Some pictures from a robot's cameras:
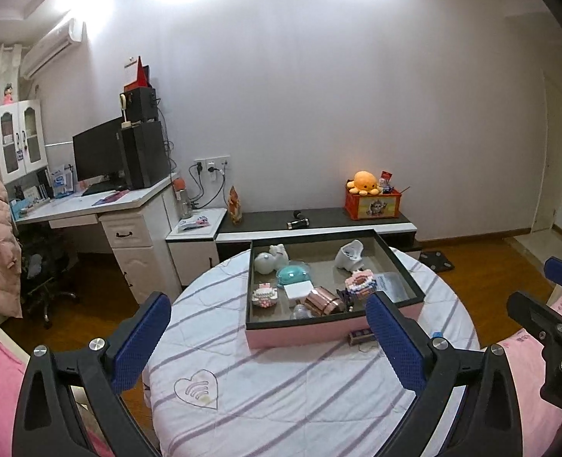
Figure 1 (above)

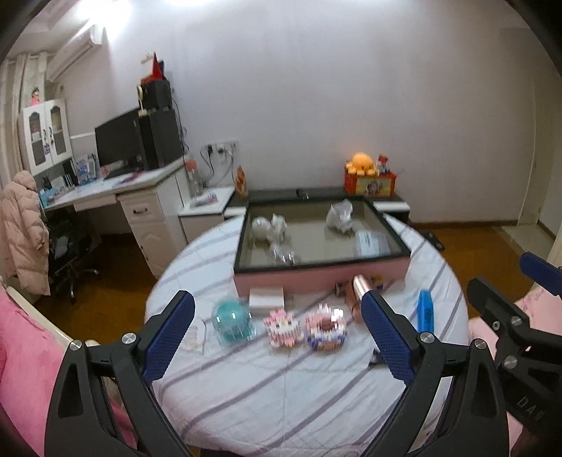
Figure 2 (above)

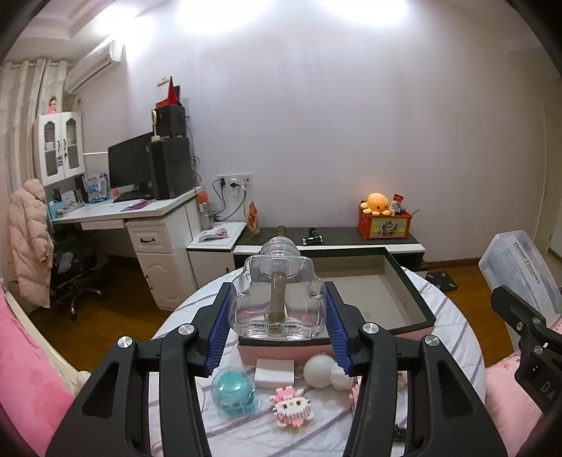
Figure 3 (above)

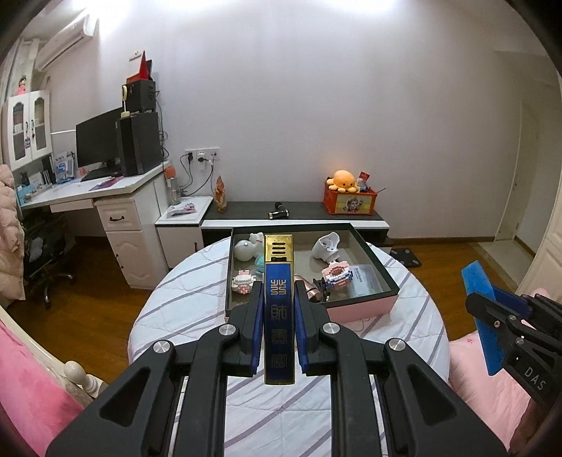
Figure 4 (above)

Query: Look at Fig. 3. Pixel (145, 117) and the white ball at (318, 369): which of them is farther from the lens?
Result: Checking pixel (145, 117) against the white ball at (318, 369), the farther from the camera turns out to be pixel (145, 117).
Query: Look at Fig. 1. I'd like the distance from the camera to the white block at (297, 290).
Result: The white block at (297, 290) lies at roughly 40.3 centimeters from the camera.
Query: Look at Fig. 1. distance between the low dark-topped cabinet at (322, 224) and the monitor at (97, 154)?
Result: Going straight from the low dark-topped cabinet at (322, 224) to the monitor at (97, 154) covers 156.9 centimeters.
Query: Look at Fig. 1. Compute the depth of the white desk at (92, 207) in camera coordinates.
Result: The picture puts the white desk at (92, 207) at a depth of 99.0 centimeters.
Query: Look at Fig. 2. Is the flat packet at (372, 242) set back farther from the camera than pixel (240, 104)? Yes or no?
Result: no
